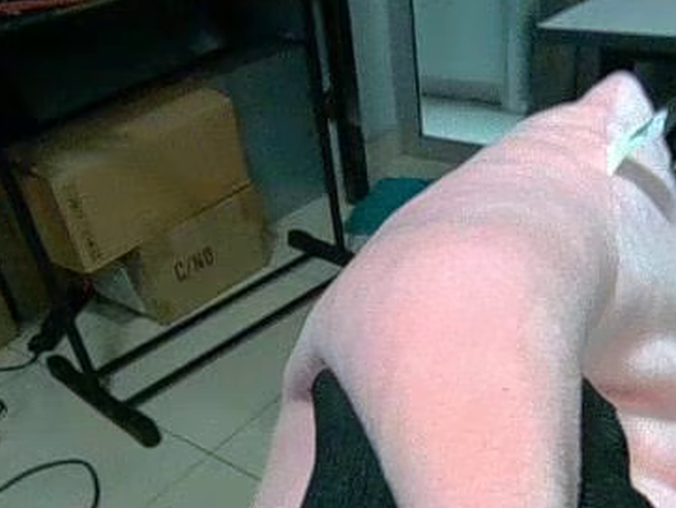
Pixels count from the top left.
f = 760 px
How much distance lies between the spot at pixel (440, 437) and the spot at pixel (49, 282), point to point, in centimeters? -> 132.5 cm
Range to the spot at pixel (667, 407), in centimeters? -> 12.3 cm
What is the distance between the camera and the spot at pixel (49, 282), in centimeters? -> 129.5 cm
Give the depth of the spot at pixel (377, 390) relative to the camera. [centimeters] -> 6.7 cm
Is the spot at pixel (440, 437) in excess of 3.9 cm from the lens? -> yep
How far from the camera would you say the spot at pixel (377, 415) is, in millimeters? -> 65 mm
